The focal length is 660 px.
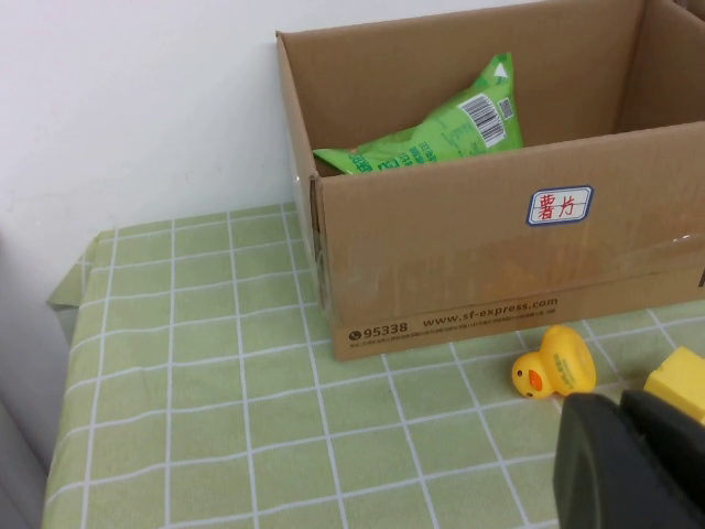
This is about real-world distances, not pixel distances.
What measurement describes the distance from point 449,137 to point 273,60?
0.541 ft

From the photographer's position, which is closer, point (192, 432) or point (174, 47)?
point (192, 432)

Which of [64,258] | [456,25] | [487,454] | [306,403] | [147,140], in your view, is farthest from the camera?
[64,258]

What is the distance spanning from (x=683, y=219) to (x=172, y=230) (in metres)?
0.41

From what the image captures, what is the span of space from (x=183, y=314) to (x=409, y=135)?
0.719 feet

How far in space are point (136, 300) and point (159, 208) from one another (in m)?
0.12

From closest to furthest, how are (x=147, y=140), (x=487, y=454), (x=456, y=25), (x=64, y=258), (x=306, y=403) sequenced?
(x=487, y=454), (x=306, y=403), (x=456, y=25), (x=147, y=140), (x=64, y=258)

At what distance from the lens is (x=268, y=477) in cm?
40.1

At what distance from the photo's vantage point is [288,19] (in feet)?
1.71

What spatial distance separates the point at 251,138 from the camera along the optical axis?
586 mm

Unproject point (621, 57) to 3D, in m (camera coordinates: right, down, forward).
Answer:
(0.227, -0.179, 0.558)

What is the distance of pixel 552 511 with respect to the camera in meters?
0.38

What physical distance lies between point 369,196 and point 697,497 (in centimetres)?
29.2

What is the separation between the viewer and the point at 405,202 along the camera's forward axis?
0.37m

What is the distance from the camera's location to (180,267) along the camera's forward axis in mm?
562

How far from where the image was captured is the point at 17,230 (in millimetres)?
607

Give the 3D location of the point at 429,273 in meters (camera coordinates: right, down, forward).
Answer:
(0.051, 0.000, 0.421)

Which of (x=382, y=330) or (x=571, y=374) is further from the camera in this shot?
(x=382, y=330)

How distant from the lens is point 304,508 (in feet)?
1.26

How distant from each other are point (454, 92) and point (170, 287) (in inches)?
11.15

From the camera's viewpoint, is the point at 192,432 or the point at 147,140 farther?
the point at 147,140

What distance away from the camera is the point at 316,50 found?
51.1cm

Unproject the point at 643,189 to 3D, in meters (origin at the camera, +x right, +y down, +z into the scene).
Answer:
(0.177, -0.051, 0.404)
